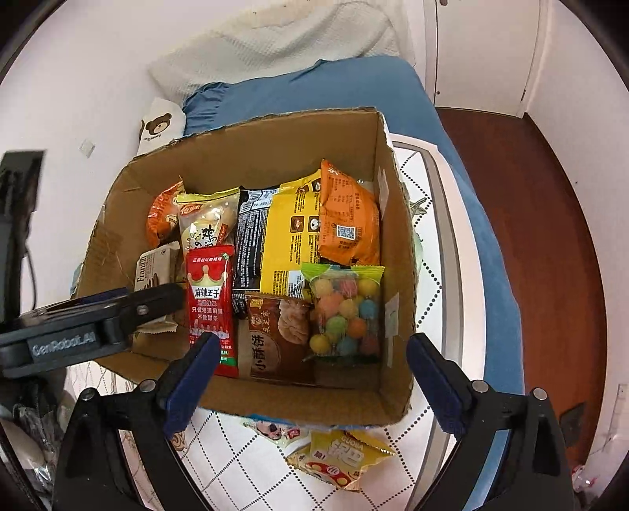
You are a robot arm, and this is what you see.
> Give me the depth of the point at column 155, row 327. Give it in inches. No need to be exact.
10 inches.
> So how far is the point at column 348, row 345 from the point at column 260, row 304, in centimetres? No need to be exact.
9 centimetres.
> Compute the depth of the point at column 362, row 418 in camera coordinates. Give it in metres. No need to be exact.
0.12 metres.
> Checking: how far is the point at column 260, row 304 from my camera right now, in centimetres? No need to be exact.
22 centimetres.
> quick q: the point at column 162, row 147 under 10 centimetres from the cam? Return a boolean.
False
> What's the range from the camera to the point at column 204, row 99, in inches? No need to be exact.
45 inches.
